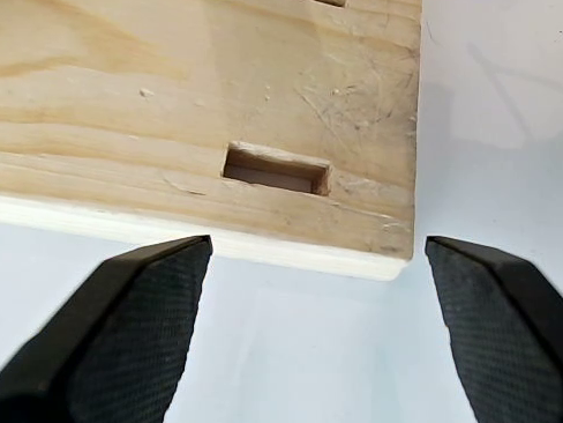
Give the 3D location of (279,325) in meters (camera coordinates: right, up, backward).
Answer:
(0.000, -0.042, -0.128)

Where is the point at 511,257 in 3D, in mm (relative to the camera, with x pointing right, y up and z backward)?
(49, -10, -70)

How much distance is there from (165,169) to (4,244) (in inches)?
2.54

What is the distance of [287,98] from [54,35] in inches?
3.27

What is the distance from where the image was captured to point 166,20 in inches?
5.47

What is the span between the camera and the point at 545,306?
0.181 ft

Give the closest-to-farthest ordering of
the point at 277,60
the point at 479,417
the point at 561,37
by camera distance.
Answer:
the point at 479,417, the point at 277,60, the point at 561,37

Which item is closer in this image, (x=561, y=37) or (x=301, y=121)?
(x=301, y=121)

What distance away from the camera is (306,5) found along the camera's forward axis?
15.0cm

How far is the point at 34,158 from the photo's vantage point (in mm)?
116

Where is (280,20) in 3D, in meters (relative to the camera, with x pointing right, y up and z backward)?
(0.000, 0.077, -0.145)

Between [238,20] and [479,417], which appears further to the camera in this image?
[238,20]

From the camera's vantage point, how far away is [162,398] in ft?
0.243

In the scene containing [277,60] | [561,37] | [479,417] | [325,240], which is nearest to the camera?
[479,417]

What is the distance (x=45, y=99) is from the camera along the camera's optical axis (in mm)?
123

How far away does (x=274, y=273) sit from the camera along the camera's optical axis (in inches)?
5.28

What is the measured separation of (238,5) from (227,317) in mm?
122

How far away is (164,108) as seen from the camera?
0.126 metres

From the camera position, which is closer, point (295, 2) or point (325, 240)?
point (325, 240)

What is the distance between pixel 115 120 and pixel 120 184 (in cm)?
2.3

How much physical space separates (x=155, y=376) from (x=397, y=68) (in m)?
0.137

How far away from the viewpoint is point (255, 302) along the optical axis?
0.130 metres
